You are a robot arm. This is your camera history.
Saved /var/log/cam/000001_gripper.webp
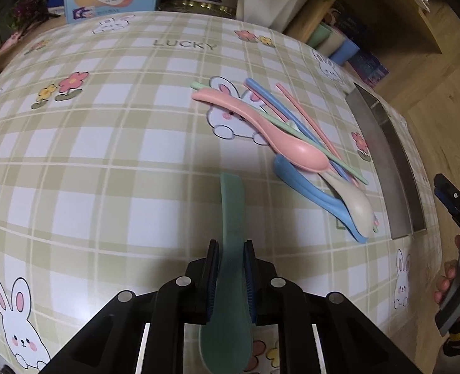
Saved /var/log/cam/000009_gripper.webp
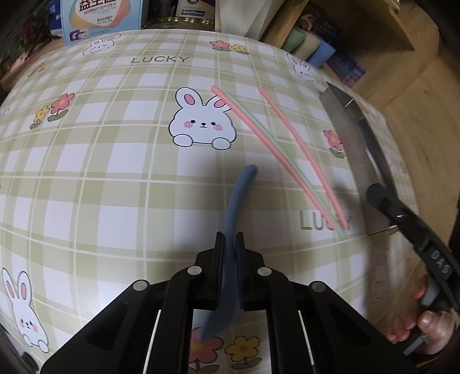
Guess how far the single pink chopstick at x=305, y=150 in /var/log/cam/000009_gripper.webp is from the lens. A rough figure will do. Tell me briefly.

Around 20 centimeters.

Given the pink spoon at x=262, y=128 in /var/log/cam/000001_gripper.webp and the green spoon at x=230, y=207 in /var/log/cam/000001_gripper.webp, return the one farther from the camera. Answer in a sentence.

The pink spoon is the more distant one.

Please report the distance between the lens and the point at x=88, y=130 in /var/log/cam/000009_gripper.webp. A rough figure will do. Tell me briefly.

Roughly 14 centimeters from the viewpoint.

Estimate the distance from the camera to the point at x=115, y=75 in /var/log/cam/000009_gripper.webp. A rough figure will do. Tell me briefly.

17 centimeters, roughly.

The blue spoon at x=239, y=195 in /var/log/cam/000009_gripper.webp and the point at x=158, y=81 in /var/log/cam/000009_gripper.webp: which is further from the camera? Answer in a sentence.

The point at x=158, y=81 in /var/log/cam/000009_gripper.webp is deeper.

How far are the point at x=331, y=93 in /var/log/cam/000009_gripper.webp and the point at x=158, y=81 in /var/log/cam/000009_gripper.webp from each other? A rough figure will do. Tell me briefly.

Just about 29 centimeters.

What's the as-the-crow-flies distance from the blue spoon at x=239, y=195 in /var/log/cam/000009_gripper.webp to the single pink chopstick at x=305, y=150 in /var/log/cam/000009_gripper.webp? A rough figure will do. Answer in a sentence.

It comes to 12 centimeters.

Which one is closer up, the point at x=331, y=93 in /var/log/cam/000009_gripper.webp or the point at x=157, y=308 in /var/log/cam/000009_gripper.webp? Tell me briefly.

Looks like the point at x=157, y=308 in /var/log/cam/000009_gripper.webp.

